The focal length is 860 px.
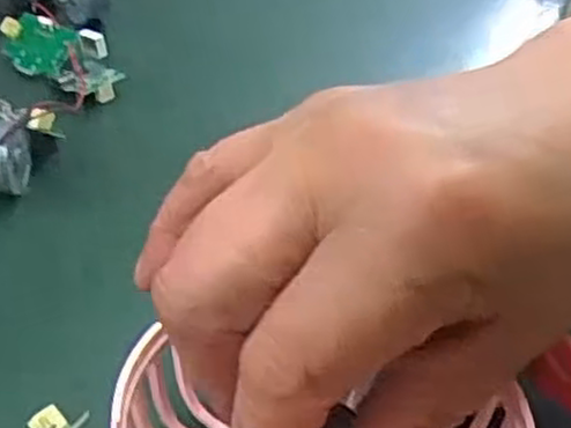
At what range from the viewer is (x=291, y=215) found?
16.7cm

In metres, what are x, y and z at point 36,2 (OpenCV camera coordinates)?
(-0.109, -0.092, 0.378)

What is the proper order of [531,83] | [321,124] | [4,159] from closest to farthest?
[321,124] → [531,83] → [4,159]

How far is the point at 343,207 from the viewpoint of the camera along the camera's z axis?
166 mm

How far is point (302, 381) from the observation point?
6.27 inches

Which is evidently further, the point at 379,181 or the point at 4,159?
the point at 4,159

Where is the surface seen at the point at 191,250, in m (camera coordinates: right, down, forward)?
(-0.019, 0.007, 0.169)

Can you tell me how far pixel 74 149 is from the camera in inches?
12.23

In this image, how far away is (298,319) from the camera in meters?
0.160

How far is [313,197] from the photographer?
16.9 cm

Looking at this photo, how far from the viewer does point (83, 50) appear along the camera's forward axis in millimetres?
342

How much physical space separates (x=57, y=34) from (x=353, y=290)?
0.755 ft

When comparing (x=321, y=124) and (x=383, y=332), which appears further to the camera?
(x=321, y=124)

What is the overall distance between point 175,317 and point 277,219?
0.028 meters

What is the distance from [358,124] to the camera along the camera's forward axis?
7.00 inches

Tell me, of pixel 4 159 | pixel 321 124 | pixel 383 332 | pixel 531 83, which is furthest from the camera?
pixel 4 159

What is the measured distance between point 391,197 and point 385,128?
0.018 metres

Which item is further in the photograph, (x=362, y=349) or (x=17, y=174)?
(x=17, y=174)

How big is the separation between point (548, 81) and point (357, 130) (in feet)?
0.193

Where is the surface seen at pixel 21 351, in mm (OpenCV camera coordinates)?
(-83, 43, 267)

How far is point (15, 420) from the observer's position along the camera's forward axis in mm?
266

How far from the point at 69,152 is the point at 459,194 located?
188mm

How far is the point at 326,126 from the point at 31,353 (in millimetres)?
136
